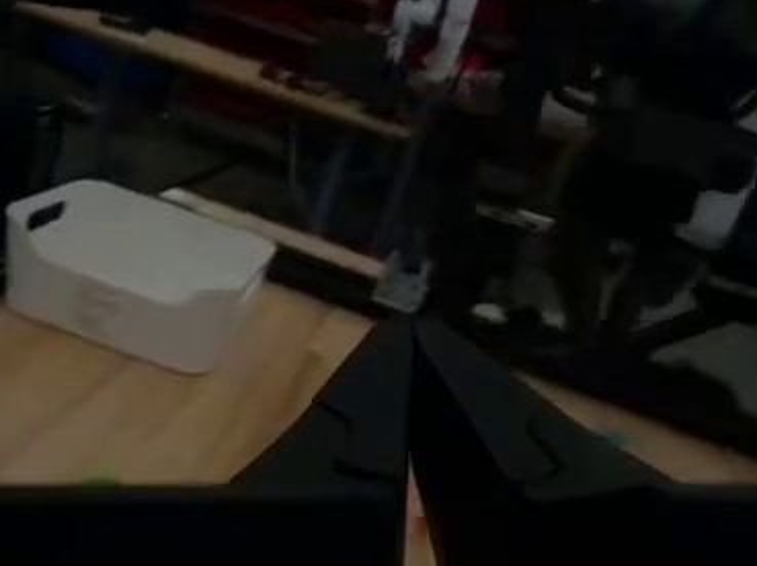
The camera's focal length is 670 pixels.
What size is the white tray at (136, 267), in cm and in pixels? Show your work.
Actual span ≈ 19.2 cm
Edges: (6, 227), (242, 312)
Span in pixels = √((242 - 6)² + (312 - 227)²) = 251 px
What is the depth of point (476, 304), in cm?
73.6
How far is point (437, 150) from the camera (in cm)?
269.2
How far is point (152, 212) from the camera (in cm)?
61.3
